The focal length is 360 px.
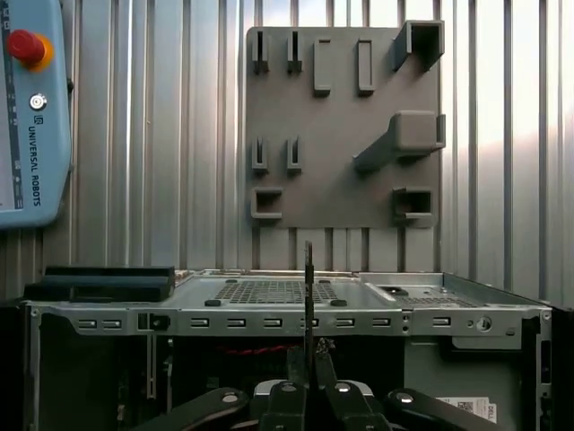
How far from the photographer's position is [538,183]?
1.271 ft

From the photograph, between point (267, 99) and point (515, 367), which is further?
point (267, 99)

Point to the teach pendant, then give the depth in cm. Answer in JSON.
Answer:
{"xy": [27, 117], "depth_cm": 34.7}

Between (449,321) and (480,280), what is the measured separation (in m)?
0.202

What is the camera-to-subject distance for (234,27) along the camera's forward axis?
385 millimetres

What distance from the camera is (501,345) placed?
8.63 inches

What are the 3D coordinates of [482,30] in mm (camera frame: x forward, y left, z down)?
(389, -218, -211)

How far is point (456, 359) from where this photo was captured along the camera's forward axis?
229 mm

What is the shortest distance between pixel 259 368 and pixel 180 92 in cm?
30.4

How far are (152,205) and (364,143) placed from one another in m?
0.237

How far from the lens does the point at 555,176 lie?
1.271 feet

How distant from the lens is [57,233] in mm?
380

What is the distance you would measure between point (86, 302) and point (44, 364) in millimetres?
66

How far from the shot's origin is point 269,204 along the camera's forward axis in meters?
0.373

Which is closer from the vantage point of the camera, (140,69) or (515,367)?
(515,367)

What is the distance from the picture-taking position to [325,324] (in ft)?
0.707

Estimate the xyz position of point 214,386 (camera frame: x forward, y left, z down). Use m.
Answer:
(0.369, 0.074, 0.173)

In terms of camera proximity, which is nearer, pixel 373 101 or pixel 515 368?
pixel 515 368
